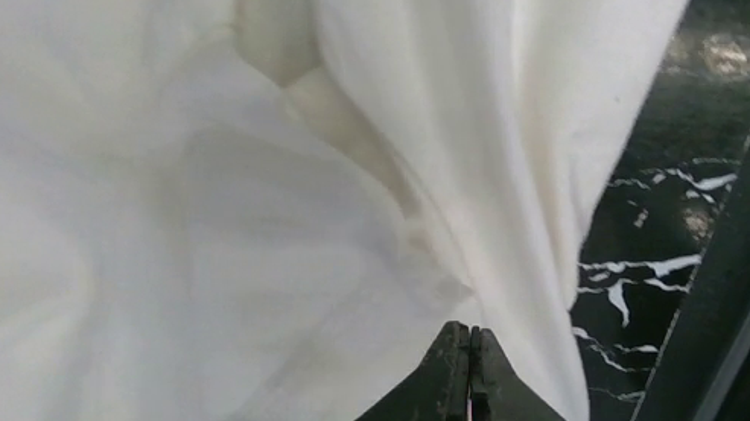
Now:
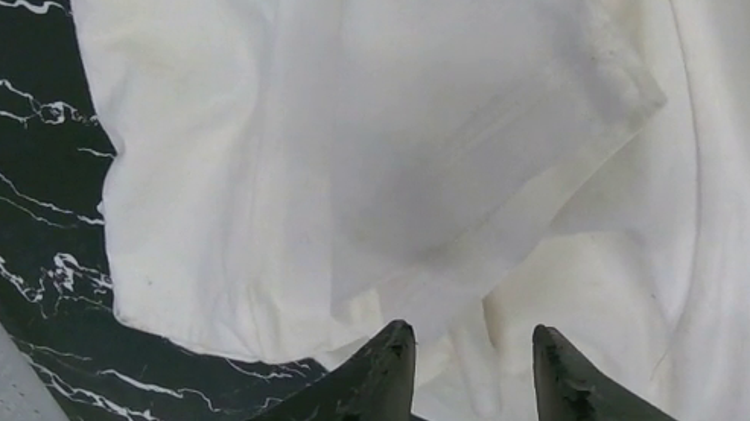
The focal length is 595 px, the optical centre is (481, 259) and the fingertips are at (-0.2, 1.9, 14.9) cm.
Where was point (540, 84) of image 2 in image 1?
[363, 296]
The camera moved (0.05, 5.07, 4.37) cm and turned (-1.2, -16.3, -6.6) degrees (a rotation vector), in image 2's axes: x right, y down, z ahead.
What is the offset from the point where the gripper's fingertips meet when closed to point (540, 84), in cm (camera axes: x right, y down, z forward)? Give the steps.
In image 1: (363, 296)
Lens distortion: small
Corrected for the turn = (363, 296) rotated by (1.2, 16.3, 6.6) degrees = (531, 279)
Shift in y = 279 - 84 = 195 px
Pixels from centre = 279 - 259 = 20 px
Depth = (focal length * move down - pixels from centre * move ahead) / shift = (595 * 5.07 - 20 * 4.37) / 195 = (3016.65 - 87.4) / 195 = 2929.25 / 195 = 15.0 cm
Right of the camera = (x - centre x) * depth / focal length = (540 - 481) * 15.0 / 595 = 1.5 cm
Down from the camera = (y - centre y) * depth / focal length = (84 - 259) * 15.0 / 595 = -4.4 cm
Offset = (right, down, depth) - fingertips = (1.5, -4.4, 15.0) - (-0.2, 1.9, 14.9) = (1.7, -6.3, 0.1) cm
Would the fingertips close on that exact spot? no
